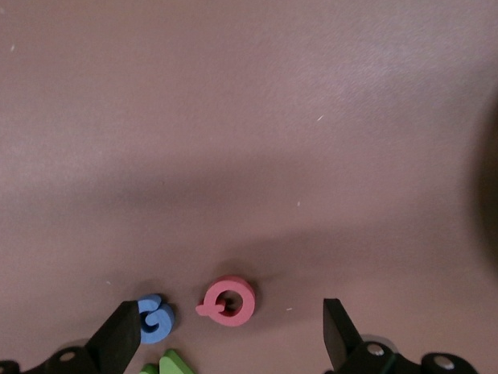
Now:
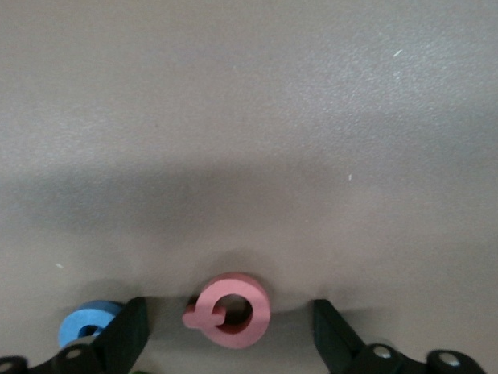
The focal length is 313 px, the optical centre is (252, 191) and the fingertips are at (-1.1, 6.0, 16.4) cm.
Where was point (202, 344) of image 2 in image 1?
[212, 325]
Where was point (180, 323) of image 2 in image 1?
[195, 312]
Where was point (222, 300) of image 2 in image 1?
[222, 294]
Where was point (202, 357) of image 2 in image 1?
[213, 334]
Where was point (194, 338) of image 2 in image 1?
[206, 321]
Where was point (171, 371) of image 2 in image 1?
[193, 346]
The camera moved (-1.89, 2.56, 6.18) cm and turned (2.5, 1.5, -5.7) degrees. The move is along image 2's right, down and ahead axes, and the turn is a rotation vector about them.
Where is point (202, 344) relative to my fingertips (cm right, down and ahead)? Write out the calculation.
Same point in image 1: (212, 325)
Lens distortion: small
Without the rotation = (212, 325) rotated by (-2.5, -1.5, 5.7) degrees = (189, 337)
Disparity in x = 189 - 202 = -13 px
Pixels from centre = 189 - 252 = -63 px
Depth = (focal length · move right - pixels from centre · move ahead) / disparity = (313 · (-1.89) - (-63) · 6.18) / (-13) = (-591.57 - (-389.34)) / (-13) = -202.23 / (-13) = 15.6 cm
Right of the camera = (x - centre x) · depth / focal length = (202 - 252) · 15.6 / 313 = -2.5 cm
Down from the camera = (y - centre y) · depth / focal length = (344 - 191) · 15.6 / 313 = 7.6 cm
From the fingertips = (right, down, depth) - fingertips = (-2.5, 7.6, 15.6) - (-1.1, 6.0, 16.4) = (-1.4, 1.6, -0.8) cm
Between the fingers? maybe
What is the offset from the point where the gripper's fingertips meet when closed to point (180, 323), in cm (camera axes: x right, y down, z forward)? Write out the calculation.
Same point in image 1: (195, 312)
Lens distortion: small
Without the rotation = (195, 312) rotated by (-2.5, -1.5, 5.7) degrees = (173, 322)
Disparity in x = 173 - 180 = -7 px, too small to triangulate
Depth by eye ≈ 14.5 cm
Right of the camera = (x - centre x) · depth / focal length = (180 - 252) · 14.5 / 313 = -3.3 cm
Down from the camera = (y - centre y) · depth / focal length = (323 - 191) · 14.5 / 313 = 6.1 cm
From the fingertips = (right, down, depth) - fingertips = (-3.3, 6.1, 14.5) - (-1.1, 6.0, 16.4) = (-2.2, 0.1, -1.9) cm
Between the fingers? maybe
